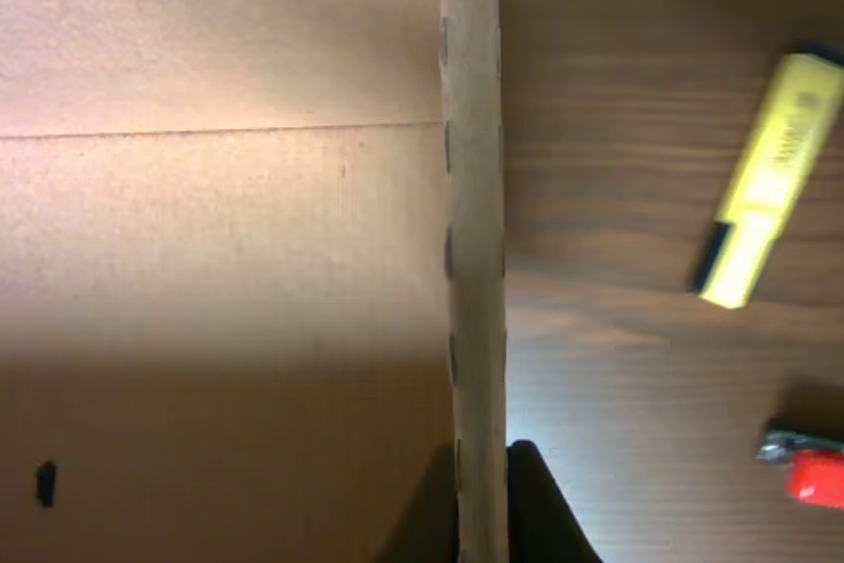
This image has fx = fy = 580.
Depth estimate for the yellow highlighter at pixel 761,176, please. A rough figure will do.
around 9 inches

From this photo, how wide is the yellow highlighter at pixel 761,176? A rough figure will do.
around 1 inch

how long is the yellow highlighter at pixel 761,176
A rough figure will do.
around 4 inches

